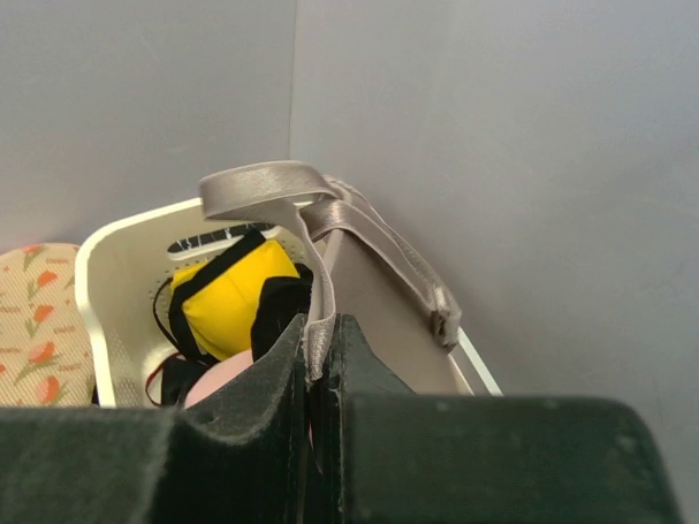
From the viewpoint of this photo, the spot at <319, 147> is 67 cm away.
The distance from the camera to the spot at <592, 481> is 3 cm.
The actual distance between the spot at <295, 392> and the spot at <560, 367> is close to 43 cm.
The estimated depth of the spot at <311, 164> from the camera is 70 cm.
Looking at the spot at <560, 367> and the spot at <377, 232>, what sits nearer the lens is the spot at <377, 232>.
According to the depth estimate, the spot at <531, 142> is 40 cm from the camera.
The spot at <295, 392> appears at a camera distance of 9 cm.
